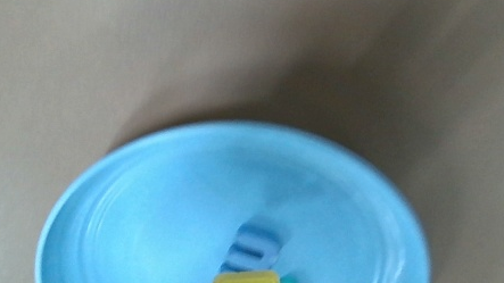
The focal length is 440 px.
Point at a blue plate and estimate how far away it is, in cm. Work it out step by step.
Pixel: (174, 208)
Endpoints: (38, 246), (424, 242)
Apparent span = sqrt((424 - 38)^2 + (246 - 242)^2) = 386 px
Physical span ≈ 18.2 cm
Distance from the camera = focal length * physical span / apparent span = 440 * 18.2 / 386 = 20.7 cm
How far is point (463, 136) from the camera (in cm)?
21.3
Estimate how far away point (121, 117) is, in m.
0.204
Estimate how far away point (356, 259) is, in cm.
23.7
